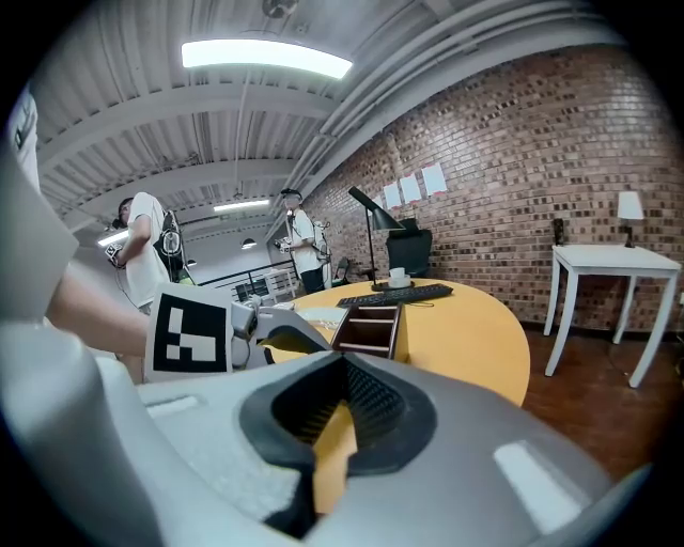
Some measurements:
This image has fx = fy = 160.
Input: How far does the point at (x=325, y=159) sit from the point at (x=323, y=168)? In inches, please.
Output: 6.7 inches
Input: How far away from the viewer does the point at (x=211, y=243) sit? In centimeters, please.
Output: 395.0 centimeters
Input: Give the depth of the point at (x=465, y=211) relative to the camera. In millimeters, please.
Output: 1260 millimeters
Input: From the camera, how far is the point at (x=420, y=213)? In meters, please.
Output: 1.651 meters
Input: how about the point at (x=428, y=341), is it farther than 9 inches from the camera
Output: yes
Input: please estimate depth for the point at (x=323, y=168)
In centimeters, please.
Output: 278.2 centimeters
